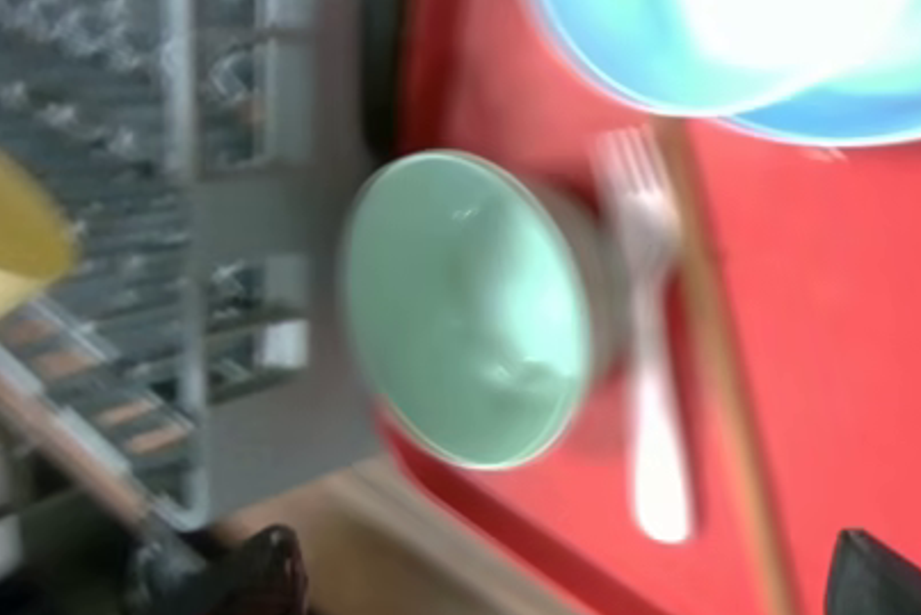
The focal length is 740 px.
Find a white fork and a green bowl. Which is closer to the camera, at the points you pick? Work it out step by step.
White fork: pixel (641, 209), depth ≈ 26.7 cm
Green bowl: pixel (476, 273), depth ≈ 32.3 cm
Compare the depths: 26.7 < 32.3
Closer: white fork
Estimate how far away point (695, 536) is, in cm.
29.1
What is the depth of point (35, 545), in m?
2.158
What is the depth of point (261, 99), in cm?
28.3
